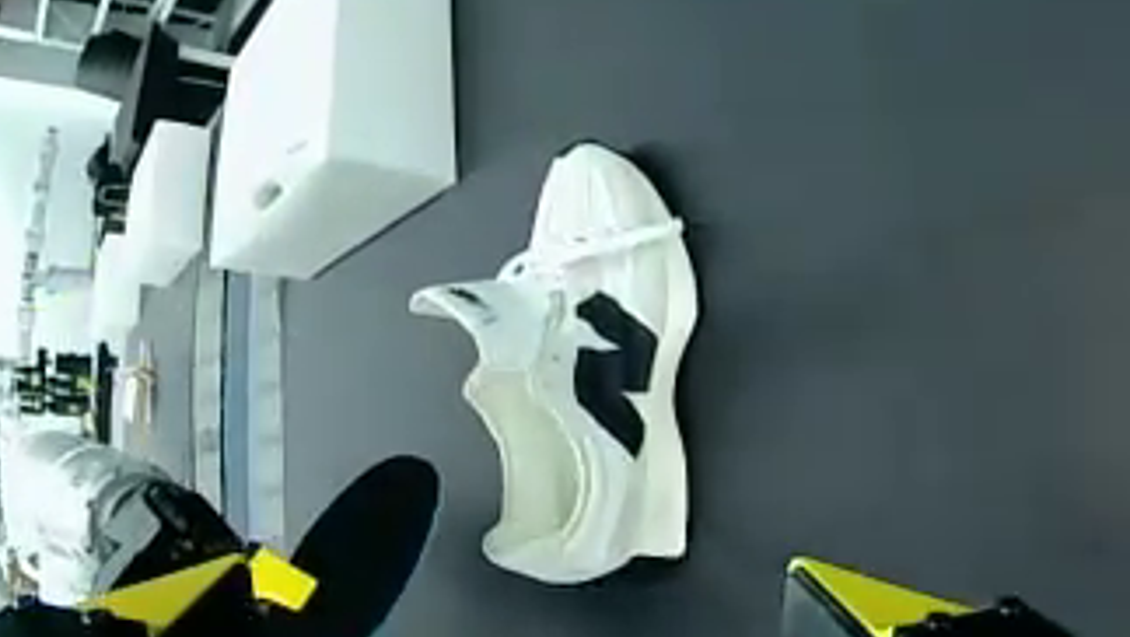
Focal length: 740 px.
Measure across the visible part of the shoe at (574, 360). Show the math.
Actual size ≈ 23.1 cm
Edges: (533, 220), (632, 556)
Apparent size = sqrt((632 - 533)^2 + (556 - 220)^2) = 350 px
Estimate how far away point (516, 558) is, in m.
0.41
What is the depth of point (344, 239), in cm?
83.2
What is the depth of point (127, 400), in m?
2.15
